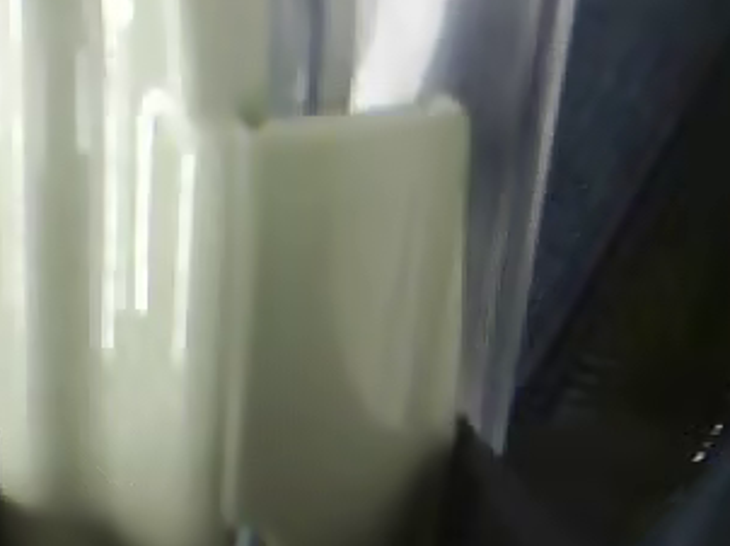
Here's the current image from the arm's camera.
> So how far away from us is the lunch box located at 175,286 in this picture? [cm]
approximately 8.5 centimetres
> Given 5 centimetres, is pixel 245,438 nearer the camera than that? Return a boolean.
false
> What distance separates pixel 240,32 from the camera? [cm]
approximately 8.2 centimetres
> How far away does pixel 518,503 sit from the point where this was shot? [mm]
approximately 102 millimetres
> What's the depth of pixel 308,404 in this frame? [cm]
approximately 8.9 centimetres
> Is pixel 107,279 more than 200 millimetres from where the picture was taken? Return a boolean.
false
